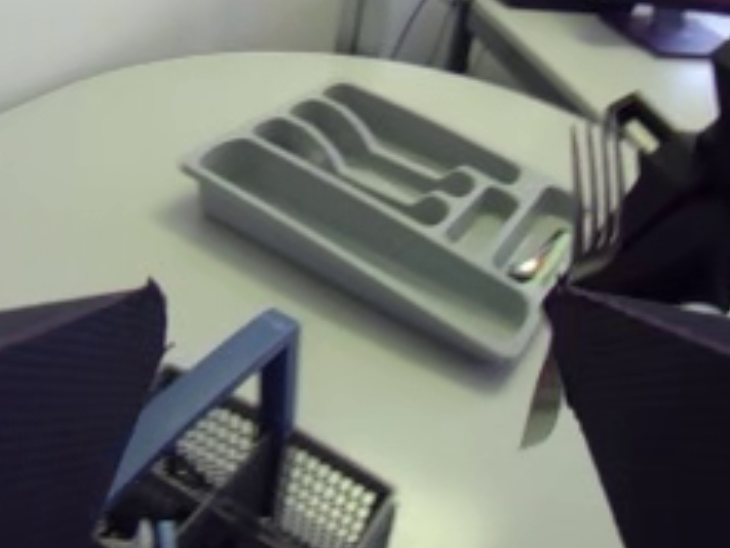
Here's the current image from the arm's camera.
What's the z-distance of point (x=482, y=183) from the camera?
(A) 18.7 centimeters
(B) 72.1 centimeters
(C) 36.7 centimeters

B

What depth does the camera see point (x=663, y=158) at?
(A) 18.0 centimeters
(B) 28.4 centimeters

B

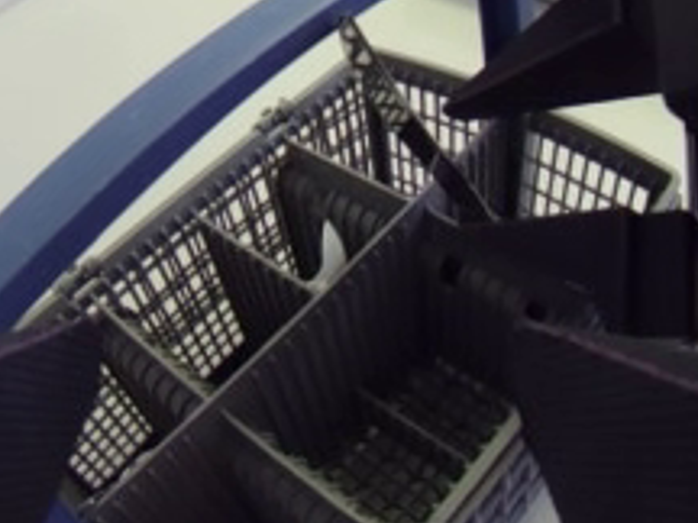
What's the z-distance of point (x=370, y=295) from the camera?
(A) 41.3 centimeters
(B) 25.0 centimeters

B

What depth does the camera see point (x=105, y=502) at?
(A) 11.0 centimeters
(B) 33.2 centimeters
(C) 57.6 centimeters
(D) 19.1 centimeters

D

